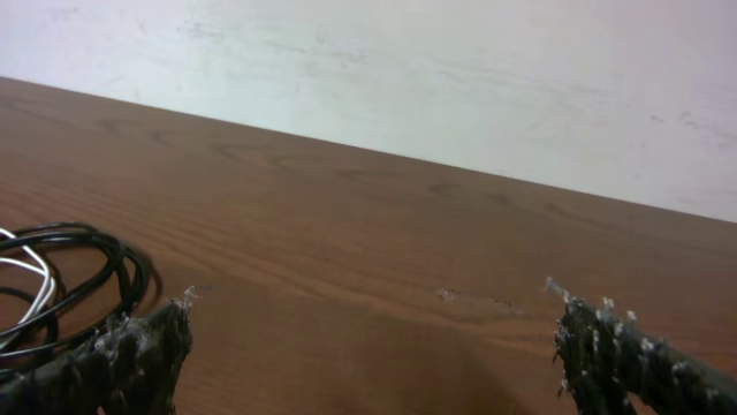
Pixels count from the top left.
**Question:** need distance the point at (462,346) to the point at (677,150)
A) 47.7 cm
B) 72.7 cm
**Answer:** A

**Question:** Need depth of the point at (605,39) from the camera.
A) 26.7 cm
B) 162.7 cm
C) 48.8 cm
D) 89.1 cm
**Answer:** C

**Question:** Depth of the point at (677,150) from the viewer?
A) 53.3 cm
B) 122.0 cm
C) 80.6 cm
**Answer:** A

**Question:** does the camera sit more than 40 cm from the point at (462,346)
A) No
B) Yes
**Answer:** A

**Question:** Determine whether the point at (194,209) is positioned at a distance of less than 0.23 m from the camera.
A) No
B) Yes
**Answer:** A

